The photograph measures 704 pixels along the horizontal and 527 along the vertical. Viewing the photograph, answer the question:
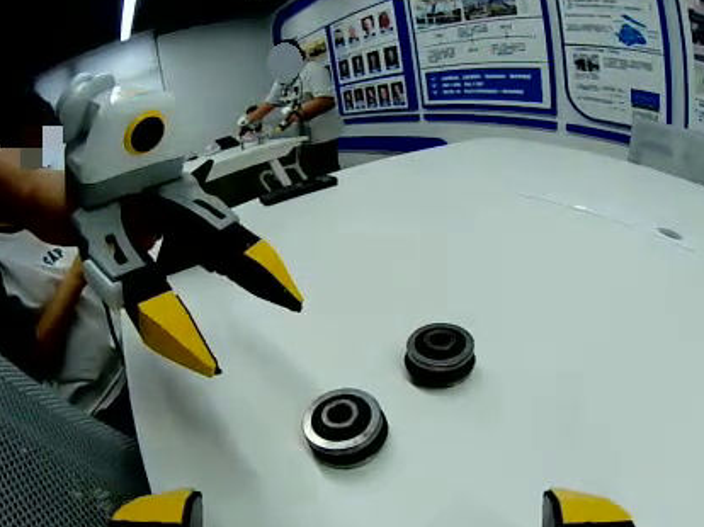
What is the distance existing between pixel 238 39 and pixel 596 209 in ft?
16.07

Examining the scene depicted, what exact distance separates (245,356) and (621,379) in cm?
26.6

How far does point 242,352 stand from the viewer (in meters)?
0.26

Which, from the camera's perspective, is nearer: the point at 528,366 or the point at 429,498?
the point at 429,498

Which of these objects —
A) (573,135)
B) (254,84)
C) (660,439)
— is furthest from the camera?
(254,84)

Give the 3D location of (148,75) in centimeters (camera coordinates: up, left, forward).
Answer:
(243.5, 248.2, 349.3)

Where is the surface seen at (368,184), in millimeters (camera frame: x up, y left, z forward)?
(152, -29, 678)

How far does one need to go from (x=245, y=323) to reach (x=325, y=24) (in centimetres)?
384.4

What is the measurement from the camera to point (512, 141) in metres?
1.06

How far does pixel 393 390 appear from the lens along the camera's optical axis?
204 mm

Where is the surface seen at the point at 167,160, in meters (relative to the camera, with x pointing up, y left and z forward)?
(0.069, 0.116, 0.202)

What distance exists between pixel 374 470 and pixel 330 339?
11.6 cm

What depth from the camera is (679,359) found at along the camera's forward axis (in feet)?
0.56

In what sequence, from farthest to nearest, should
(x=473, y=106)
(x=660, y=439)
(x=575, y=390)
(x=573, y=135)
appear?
(x=473, y=106)
(x=573, y=135)
(x=575, y=390)
(x=660, y=439)

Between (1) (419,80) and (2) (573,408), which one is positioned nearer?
(2) (573,408)

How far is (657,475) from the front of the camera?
0.11m

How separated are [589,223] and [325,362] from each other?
385mm

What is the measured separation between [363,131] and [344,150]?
0.42 m

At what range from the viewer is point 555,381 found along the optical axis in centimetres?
18.4

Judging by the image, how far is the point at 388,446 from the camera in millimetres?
167

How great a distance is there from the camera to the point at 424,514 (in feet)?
0.42

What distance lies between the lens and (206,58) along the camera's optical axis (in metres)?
3.81

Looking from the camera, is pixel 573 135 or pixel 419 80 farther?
pixel 419 80
